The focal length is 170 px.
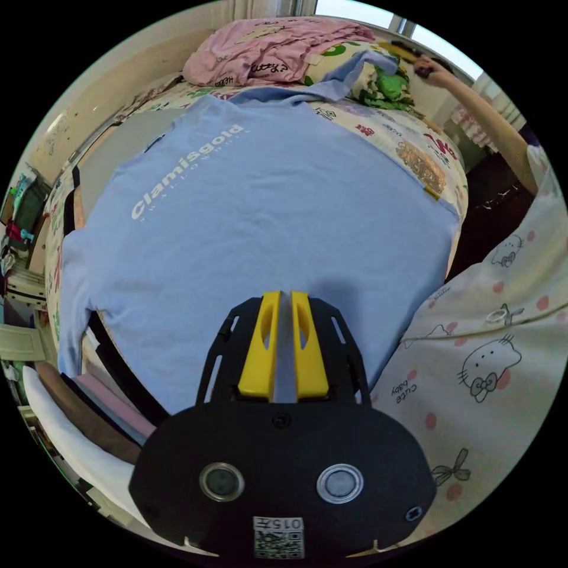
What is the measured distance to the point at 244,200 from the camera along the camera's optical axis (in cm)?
23.0

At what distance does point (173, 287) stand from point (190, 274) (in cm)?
3.4

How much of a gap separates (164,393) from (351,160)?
538 millimetres

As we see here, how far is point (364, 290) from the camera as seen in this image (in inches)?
8.67

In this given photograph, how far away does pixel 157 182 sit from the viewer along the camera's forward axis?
9.16 inches

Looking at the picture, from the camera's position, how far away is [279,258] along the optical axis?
220mm

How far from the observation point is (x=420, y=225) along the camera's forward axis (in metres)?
0.248

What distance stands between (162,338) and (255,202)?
0.810 feet

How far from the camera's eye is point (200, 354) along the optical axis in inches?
7.85

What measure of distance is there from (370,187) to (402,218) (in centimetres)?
8.1

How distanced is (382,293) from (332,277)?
0.269 ft

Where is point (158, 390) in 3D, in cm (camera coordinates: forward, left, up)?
(18.9, 20.3, -16.1)

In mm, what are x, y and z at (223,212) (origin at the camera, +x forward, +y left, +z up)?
(226, 94, 118)

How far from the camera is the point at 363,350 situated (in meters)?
0.210

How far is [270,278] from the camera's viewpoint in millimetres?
216

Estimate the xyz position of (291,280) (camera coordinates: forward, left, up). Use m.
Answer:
(0.217, -0.008, 0.012)

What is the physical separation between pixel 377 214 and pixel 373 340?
0.205m

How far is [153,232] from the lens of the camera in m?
0.218
